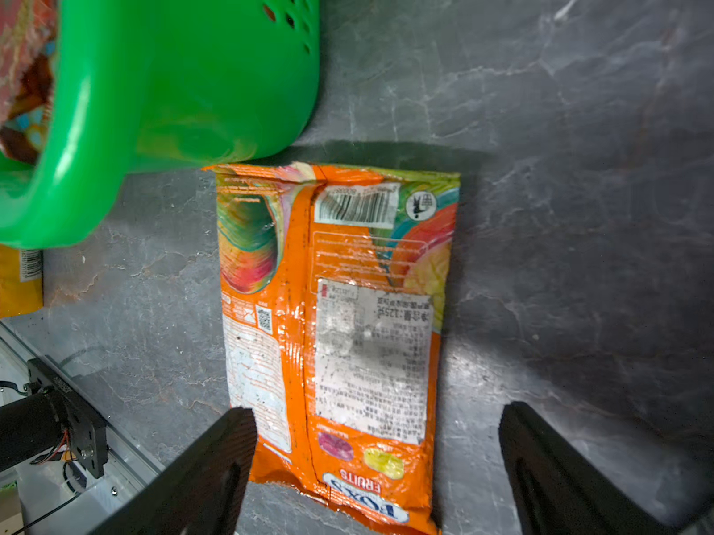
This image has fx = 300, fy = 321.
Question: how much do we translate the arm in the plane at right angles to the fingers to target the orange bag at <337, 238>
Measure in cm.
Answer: left: 1.7 cm / up: 4.1 cm

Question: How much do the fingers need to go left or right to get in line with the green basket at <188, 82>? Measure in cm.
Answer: left: 5.4 cm

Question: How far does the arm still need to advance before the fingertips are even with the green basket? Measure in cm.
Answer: 3.3 cm

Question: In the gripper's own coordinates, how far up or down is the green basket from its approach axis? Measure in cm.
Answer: up: 9.2 cm

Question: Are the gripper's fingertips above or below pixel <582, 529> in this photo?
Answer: above

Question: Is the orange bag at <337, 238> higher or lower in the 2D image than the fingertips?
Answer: higher

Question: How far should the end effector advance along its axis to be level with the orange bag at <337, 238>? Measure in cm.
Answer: 4.9 cm

